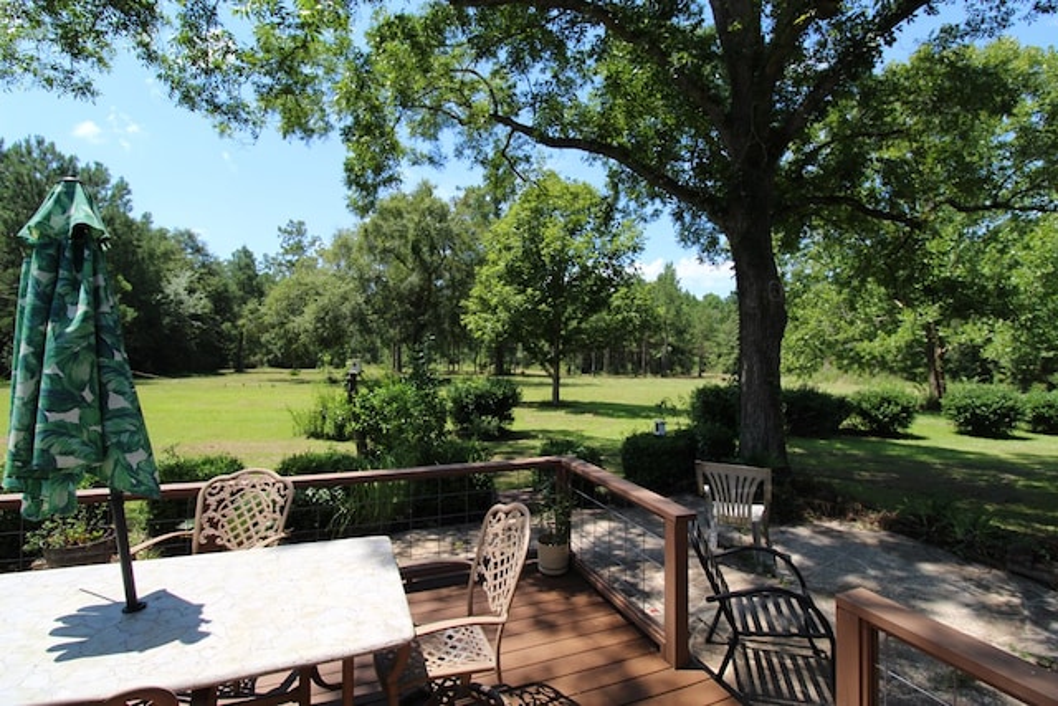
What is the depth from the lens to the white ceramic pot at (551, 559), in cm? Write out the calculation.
Edge pixels: (552, 543), (552, 576)
True size across the view ≈ 25.7 cm
Apparent size = 576 - 543 = 33 px
Focal length ≈ 540 px
Depth = focal length * true size / apparent size = 540 * 25.7 / 33 = 420.5 cm
